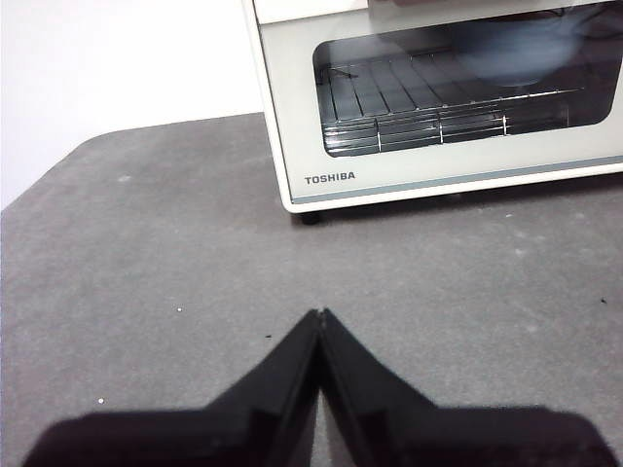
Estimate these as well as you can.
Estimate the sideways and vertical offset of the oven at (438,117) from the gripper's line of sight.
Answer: right 9.1 centimeters, then up 3.6 centimeters
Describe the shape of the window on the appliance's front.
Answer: A rectangle with rounded corners.
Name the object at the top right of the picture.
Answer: It is a white toaster oven.
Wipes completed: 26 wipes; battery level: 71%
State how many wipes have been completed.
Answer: 26 wipes
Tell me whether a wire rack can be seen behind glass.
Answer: Yes, a wire rack is visible behind the glass.
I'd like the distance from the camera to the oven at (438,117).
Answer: 34.1 centimeters
